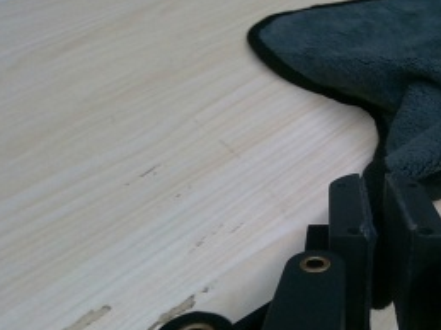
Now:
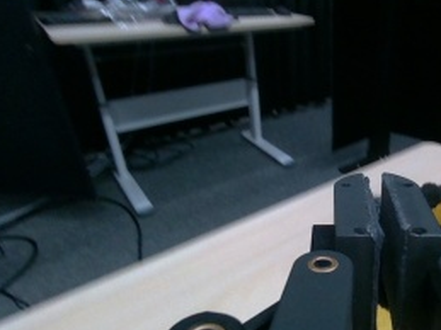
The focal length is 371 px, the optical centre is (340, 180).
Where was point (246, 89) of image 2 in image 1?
out of view
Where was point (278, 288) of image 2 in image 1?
[206, 6]
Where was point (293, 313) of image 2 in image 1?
on the gripper
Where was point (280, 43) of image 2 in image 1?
out of view
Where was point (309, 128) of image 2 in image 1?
out of view
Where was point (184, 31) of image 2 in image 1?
out of view
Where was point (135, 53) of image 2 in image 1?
out of view
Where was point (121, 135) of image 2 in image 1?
out of view
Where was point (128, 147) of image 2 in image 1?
out of view
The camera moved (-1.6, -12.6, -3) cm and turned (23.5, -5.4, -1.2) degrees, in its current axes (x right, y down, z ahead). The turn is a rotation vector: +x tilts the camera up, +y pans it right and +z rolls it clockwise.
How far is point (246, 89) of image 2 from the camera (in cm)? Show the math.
Match in image 1: out of view, so can't triangulate
Depth: about 212.6 cm
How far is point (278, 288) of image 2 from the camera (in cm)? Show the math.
Match in image 1: (206, 6)
Lens distortion: small
Corrected for the turn = (206, 6) rotated by (-23.5, 5.4, 1.2) degrees = (257, 170)
Parallax in y = 170 - 288 = -118 px
Pixels from centre = 170 - 180 = -10 px
Depth = (focal length * move down - pixels from centre * move ahead) / parallax = (371 * (-12.6) - (-10) * (-3)) / (-118) = (-4674.6 - 30) / (-118) = -4704.6 / (-118) = 39.9 cm
